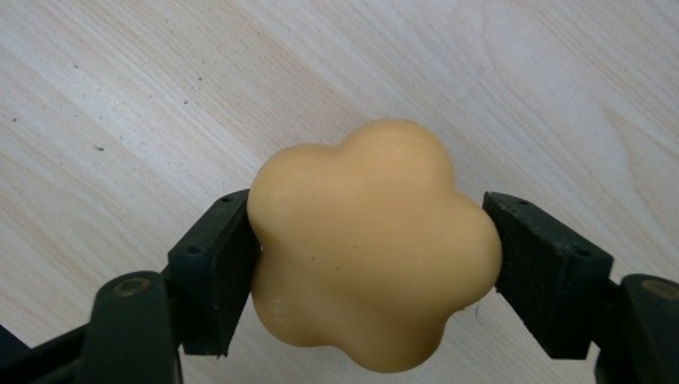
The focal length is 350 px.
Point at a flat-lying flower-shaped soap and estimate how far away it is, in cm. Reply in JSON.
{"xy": [380, 260], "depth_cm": 7.5}
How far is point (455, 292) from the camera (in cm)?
7.6
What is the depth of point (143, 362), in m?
0.049
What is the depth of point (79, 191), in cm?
16.0
